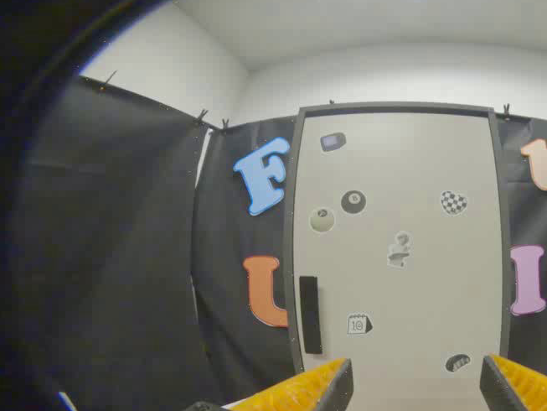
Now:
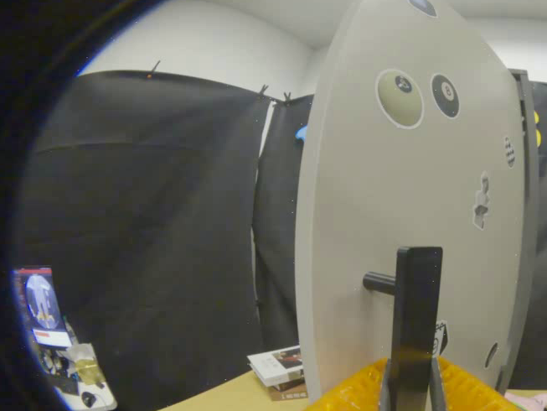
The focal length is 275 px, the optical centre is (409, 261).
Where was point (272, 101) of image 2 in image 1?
[209, 129]
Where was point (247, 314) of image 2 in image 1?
[198, 365]
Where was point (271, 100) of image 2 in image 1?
[209, 127]
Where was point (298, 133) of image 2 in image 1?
[236, 166]
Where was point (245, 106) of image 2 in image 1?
[184, 132]
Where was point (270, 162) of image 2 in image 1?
[206, 198]
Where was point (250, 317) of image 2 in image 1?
[201, 367]
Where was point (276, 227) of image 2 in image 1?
[217, 268]
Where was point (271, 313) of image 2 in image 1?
[223, 362]
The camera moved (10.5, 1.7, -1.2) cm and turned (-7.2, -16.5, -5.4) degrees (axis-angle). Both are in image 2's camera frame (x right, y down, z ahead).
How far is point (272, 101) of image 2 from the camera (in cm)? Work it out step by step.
Same point in image 1: (209, 129)
Lens distortion: too large to triangulate
Depth by eye ≈ 105.3 cm
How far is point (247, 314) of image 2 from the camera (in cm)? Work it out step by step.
Same point in image 1: (198, 365)
Lens distortion: too large to triangulate
Depth by eye ≈ 110.4 cm
